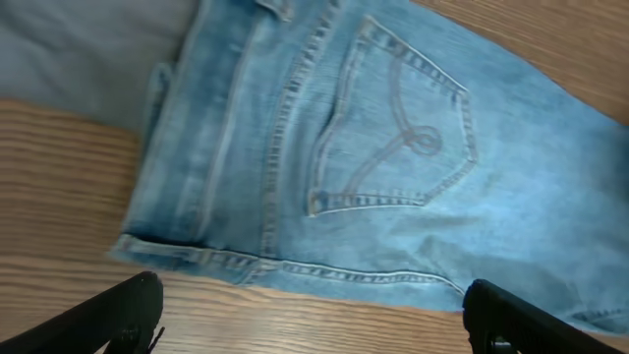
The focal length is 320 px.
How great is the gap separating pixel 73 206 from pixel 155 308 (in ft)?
0.602

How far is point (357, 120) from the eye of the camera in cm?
27.0

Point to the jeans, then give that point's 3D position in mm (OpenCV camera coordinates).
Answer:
(413, 197), at (89, 18, 293)

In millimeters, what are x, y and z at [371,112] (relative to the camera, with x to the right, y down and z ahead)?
(47, -56, 272)

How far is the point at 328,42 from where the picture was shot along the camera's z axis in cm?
24.6

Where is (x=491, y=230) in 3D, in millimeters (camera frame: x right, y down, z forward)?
(177, 53, 320)

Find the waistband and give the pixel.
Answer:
[211, 258]

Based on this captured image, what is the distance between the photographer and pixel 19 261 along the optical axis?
221 millimetres

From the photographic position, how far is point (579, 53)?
0.320 metres

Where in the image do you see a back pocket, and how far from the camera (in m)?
[393,138], 0.280 m

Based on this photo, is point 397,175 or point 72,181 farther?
point 397,175

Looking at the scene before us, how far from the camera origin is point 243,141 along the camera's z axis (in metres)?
0.229

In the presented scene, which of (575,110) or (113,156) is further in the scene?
(575,110)

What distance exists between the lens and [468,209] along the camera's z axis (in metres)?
0.310

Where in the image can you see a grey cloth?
(79, 59)

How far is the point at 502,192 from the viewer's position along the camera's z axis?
0.318 metres

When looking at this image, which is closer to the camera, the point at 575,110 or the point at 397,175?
the point at 397,175

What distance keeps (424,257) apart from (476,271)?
2.56 inches

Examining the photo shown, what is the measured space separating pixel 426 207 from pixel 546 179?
145 mm

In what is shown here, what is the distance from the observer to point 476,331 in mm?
89

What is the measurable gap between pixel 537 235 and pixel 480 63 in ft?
0.629

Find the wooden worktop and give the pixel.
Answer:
(58,206)
